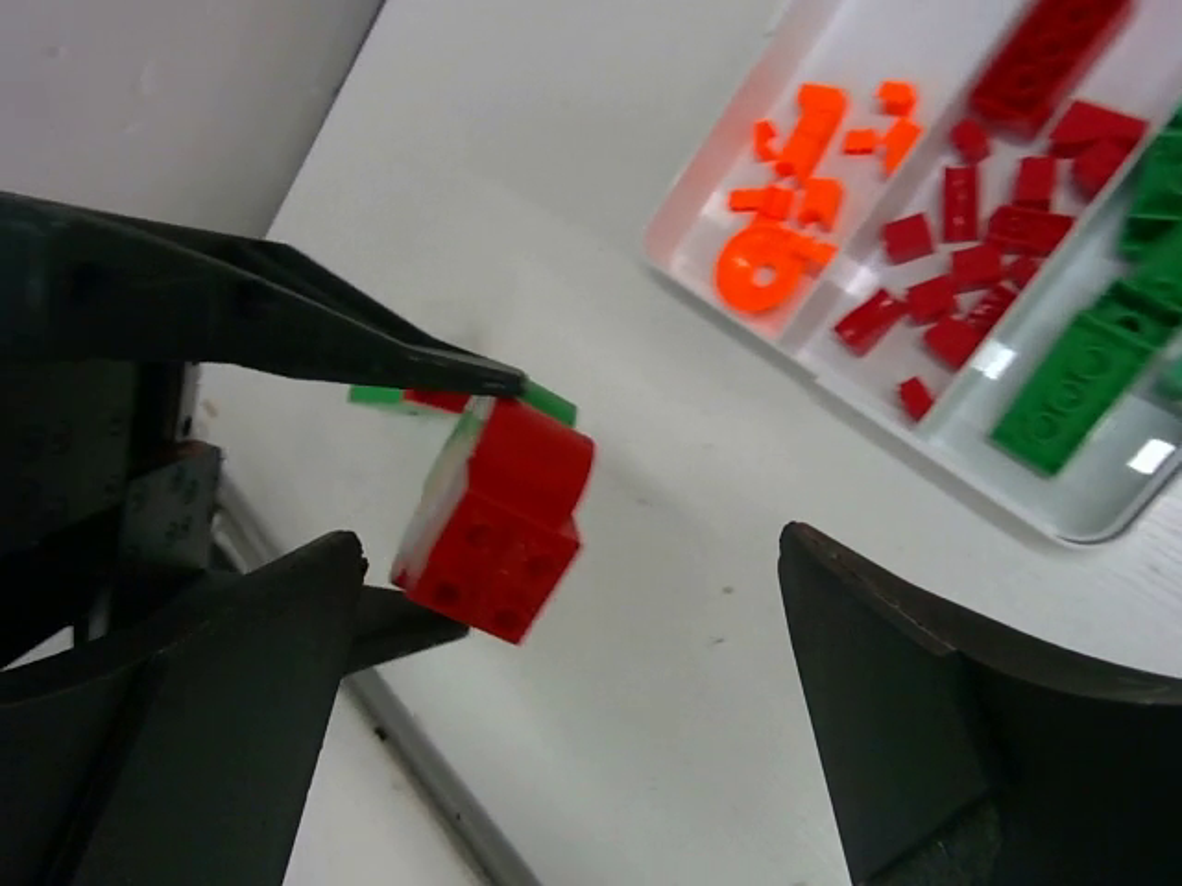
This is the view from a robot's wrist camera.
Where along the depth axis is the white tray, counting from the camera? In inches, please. 15 inches.
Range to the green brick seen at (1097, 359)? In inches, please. 11 inches, roughly.
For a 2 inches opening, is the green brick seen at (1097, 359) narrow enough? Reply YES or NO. YES
